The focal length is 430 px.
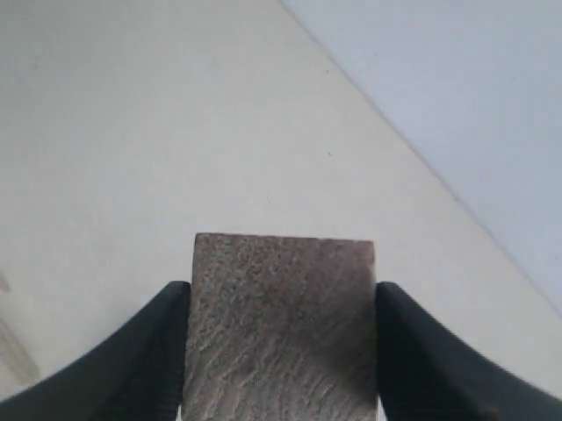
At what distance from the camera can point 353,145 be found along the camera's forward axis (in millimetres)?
414

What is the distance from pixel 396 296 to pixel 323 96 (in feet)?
1.110

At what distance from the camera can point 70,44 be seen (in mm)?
353

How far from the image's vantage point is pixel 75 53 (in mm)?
352

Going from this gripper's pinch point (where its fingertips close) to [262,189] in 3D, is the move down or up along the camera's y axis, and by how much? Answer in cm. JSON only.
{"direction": "up", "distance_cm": 3.6}

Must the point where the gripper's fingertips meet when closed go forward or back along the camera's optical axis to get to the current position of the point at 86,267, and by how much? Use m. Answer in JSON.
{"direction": "forward", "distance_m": 0.185}

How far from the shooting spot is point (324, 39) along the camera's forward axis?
0.424 metres

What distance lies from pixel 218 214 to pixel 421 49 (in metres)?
0.210

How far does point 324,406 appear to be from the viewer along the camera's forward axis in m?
0.064

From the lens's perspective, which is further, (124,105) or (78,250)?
(124,105)

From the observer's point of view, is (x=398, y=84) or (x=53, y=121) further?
(x=398, y=84)

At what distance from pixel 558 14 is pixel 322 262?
9.81 inches

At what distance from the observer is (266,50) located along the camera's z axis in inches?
16.32

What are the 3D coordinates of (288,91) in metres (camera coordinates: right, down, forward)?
(0.008, -0.096, 0.408)

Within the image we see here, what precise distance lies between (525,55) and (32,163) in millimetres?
348

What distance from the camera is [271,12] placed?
0.431 metres

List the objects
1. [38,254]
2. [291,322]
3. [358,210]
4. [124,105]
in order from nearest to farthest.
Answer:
[291,322]
[38,254]
[124,105]
[358,210]

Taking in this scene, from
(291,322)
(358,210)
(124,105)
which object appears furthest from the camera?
(358,210)

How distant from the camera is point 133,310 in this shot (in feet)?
1.007

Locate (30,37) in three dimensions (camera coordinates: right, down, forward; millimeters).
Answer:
(-196, -123, 344)

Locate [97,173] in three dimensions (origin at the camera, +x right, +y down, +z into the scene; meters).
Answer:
(-0.137, -0.015, 0.328)

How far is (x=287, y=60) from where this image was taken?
41.9cm

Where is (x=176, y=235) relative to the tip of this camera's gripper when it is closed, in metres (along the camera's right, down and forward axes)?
(-0.078, 0.000, 0.213)

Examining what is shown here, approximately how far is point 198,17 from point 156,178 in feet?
0.533

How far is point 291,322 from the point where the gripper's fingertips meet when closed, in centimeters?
2.8

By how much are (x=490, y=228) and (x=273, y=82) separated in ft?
0.809
